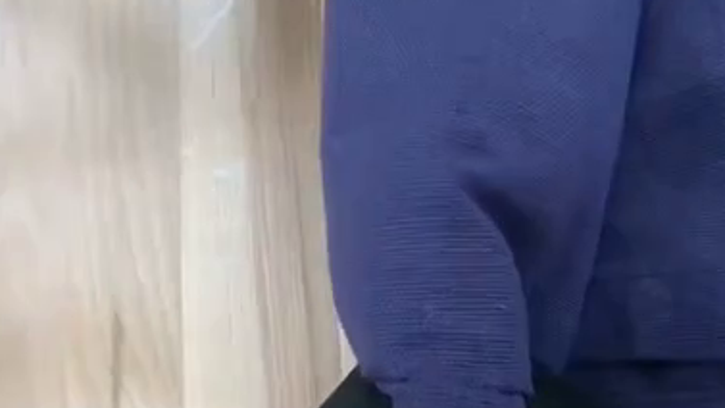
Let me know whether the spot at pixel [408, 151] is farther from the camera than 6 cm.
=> yes
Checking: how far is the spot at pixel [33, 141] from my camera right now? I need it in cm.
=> 17.8 cm
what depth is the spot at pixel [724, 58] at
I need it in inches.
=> 3.8 in
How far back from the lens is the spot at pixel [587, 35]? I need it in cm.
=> 9.9 cm
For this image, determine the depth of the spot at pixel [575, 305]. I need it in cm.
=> 9.7 cm
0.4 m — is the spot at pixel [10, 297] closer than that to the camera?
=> yes
